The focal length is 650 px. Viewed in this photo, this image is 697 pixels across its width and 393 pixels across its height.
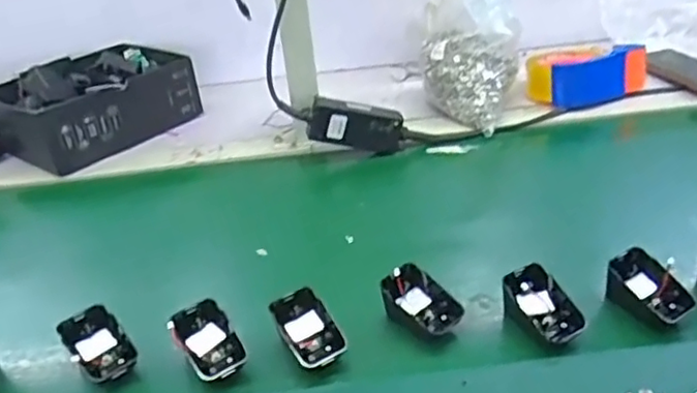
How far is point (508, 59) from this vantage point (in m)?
0.877

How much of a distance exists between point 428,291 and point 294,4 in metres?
0.387

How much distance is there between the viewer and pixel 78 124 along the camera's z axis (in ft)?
2.737

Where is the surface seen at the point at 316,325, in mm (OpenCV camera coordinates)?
(-27, 109, 546)

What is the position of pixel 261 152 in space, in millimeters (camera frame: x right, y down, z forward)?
(-115, -58, 849)

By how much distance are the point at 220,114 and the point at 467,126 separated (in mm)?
370

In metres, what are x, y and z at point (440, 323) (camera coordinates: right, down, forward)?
(0.078, 0.107, 0.547)

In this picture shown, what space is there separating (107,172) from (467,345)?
22.09 inches

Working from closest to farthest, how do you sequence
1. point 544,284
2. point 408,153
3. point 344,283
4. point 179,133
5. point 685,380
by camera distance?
point 685,380 < point 544,284 < point 344,283 < point 408,153 < point 179,133

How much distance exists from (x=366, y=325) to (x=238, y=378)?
11.7cm

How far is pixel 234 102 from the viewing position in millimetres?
993

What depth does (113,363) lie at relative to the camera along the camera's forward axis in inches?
21.18

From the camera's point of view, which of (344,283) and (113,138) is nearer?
(344,283)

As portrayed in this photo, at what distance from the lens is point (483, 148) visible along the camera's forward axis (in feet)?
2.795

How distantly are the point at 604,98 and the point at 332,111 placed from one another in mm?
381

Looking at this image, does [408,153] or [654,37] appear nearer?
[408,153]

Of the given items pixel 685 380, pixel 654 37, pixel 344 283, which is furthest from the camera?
pixel 654 37

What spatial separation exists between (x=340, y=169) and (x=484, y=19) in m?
0.261

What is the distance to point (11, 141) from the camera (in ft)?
2.929

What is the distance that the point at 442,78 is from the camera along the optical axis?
2.816 feet

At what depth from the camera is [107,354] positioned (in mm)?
540

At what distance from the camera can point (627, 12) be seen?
1.067m

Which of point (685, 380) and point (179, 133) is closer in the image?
point (685, 380)
